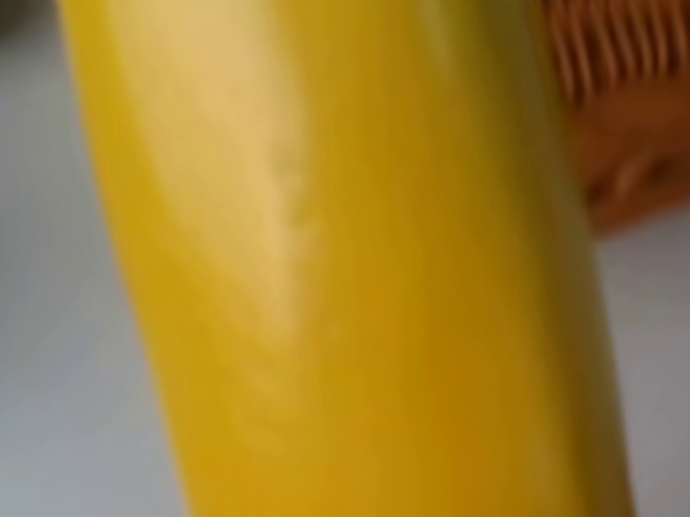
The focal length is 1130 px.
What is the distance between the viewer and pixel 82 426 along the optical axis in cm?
28.5

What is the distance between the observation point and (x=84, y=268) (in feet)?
0.936

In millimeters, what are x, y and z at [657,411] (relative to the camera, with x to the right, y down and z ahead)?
(78, 38, 280)

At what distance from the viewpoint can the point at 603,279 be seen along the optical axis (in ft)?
0.920

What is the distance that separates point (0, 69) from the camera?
0.286 meters

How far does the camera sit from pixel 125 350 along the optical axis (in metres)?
0.285

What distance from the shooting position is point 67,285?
0.285m

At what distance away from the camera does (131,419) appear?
0.285 m

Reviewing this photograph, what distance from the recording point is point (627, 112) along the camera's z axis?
0.213 meters

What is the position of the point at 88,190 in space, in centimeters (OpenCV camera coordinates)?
(-6.3, -1.7, 28.5)

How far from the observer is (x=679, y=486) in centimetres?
27.9

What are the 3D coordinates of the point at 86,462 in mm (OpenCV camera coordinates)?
(-65, 51, 285)
